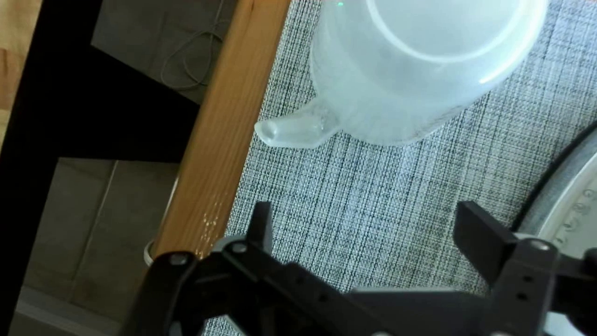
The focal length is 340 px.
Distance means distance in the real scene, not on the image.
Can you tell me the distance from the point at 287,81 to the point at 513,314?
226 millimetres

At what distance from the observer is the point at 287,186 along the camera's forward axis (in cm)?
27.2

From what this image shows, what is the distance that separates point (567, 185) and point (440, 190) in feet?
0.269

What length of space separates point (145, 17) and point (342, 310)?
97.7cm

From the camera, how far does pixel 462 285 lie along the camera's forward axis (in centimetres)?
26.9

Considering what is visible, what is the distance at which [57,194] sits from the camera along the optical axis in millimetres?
949

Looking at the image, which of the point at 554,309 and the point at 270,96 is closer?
the point at 554,309

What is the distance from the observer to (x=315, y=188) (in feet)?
0.891

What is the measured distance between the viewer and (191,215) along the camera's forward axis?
276 millimetres

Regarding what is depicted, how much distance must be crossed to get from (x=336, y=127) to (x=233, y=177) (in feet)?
0.296

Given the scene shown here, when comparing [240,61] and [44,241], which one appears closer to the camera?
[240,61]

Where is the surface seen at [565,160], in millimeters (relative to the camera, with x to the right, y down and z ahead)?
(195, -7, 252)

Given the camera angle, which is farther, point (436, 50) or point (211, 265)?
point (436, 50)

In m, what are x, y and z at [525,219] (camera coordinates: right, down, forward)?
(0.167, 0.036, 0.255)

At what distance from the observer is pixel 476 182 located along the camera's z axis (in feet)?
0.877

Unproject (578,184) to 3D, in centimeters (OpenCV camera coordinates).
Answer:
(19.1, 1.0, 23.5)

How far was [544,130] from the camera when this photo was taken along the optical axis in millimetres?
265

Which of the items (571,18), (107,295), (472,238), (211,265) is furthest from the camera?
(107,295)

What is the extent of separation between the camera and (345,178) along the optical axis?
270mm

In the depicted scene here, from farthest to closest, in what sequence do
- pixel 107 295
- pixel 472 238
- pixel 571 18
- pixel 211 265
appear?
pixel 107 295 → pixel 571 18 → pixel 472 238 → pixel 211 265

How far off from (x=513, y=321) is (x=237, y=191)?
0.731 feet

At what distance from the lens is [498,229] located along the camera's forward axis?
0.129 m

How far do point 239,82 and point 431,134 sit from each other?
15.7 centimetres
